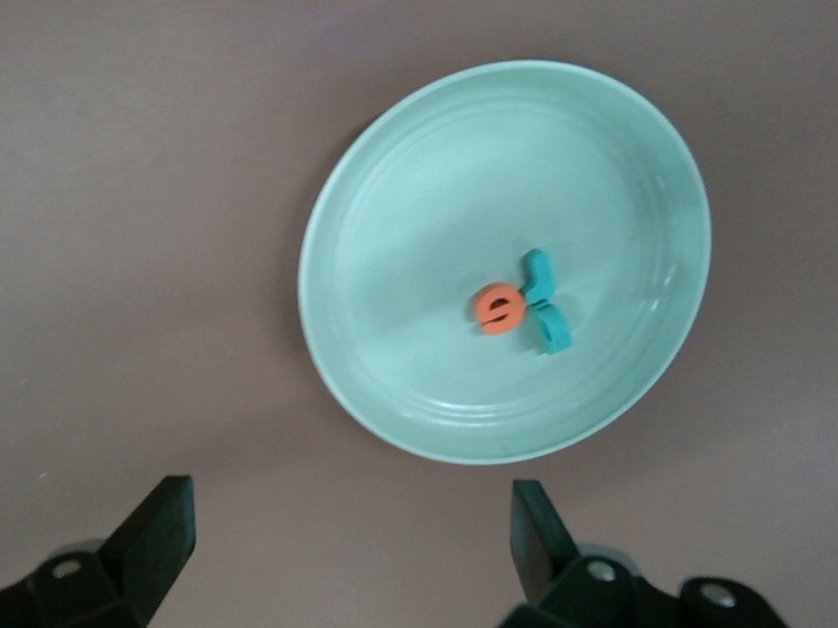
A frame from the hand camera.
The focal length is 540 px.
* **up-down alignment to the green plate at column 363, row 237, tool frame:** up 7.6 centimeters
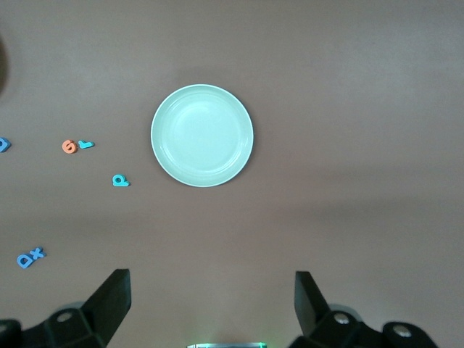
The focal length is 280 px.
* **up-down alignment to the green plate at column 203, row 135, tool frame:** up 9.3 centimeters
